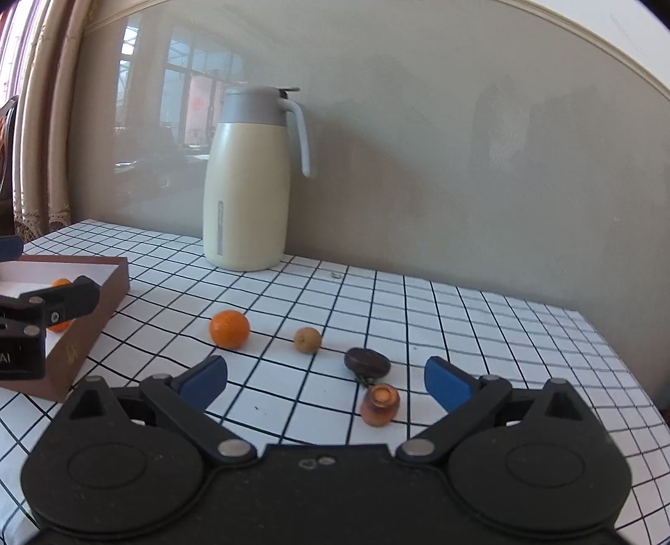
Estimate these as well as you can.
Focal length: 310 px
Prompt: Roughly how much farther back than the brown fruit @ x=307, y=340 is the spot at x=163, y=90 (millimetres)?
Response: 196 mm

Prompt: closer one? the desk @ x=481, y=318 / the dark fruit @ x=367, y=361
Response: The dark fruit

Prompt: quick check: the spot at x=331, y=412 or the spot at x=506, y=290 closer to cam?
Response: The spot at x=331, y=412

Prompt: Estimate how far from the lens the spot at x=131, y=340 is. Report lengths in millimetres.
Response: 278 mm

Prompt: Is it the spot at x=223, y=328 or the spot at x=321, y=36 that's closer to the camera?
Response: The spot at x=223, y=328

